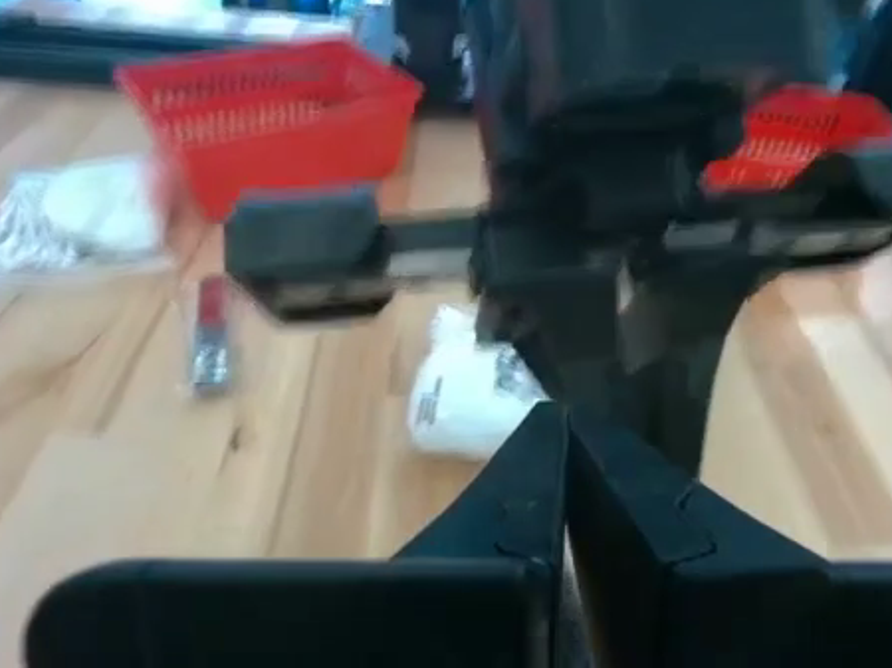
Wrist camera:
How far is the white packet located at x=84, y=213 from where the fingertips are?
33.6 cm

